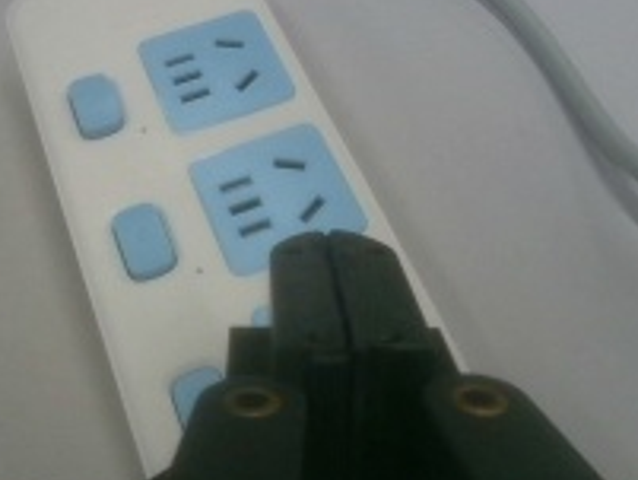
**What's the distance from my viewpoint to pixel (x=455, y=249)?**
19.5 centimetres

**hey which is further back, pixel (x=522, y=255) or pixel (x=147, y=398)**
pixel (x=522, y=255)

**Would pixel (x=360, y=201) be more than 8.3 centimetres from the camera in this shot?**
yep

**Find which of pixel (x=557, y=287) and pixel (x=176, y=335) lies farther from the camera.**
pixel (x=557, y=287)

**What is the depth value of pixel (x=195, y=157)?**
16.8 centimetres

